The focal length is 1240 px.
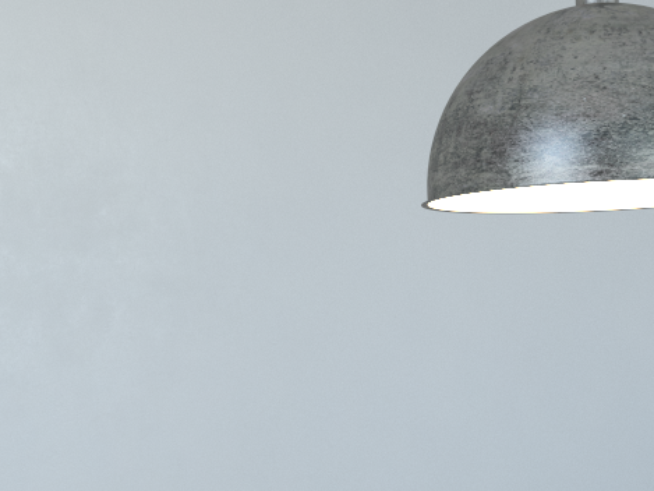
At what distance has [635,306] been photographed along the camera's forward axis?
20.9 feet

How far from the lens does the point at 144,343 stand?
4.75m

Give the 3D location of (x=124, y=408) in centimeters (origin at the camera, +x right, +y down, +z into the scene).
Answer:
(-75, 61, 469)

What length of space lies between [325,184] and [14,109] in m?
1.35

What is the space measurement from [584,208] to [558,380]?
12.7 feet

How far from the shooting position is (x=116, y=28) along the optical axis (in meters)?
4.78

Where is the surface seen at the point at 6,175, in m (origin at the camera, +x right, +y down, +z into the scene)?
(-1.12, -0.24, 4.50)

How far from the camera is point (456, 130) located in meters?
1.88

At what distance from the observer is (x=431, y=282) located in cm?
559

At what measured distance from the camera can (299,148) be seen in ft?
17.1

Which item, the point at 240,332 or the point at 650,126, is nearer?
the point at 650,126

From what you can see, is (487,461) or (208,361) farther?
(487,461)

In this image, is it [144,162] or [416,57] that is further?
[416,57]

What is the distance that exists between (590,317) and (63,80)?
2.91 m

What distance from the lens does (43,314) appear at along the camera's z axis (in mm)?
4538

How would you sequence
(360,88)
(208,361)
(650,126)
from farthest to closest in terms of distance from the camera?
1. (360,88)
2. (208,361)
3. (650,126)

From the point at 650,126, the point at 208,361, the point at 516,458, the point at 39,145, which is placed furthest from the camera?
the point at 516,458

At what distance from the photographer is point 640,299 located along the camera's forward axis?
6.41m

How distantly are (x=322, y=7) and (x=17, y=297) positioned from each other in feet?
5.97

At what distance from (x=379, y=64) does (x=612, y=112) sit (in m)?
3.83

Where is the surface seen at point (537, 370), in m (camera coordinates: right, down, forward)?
(1.02, 0.61, 5.94)

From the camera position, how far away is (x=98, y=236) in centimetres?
468

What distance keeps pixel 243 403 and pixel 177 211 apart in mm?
808
